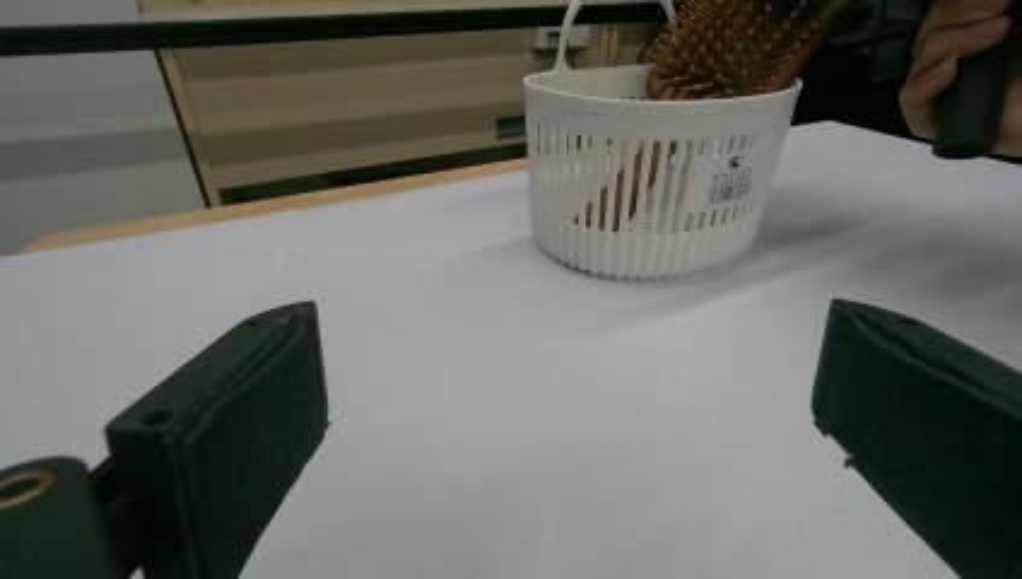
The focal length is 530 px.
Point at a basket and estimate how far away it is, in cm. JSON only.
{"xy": [656, 182], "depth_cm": 26.7}
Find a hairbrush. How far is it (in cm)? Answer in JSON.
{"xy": [736, 42], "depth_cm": 30.0}
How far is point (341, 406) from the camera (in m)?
0.218
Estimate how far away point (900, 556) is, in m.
0.157
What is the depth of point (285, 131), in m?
1.314
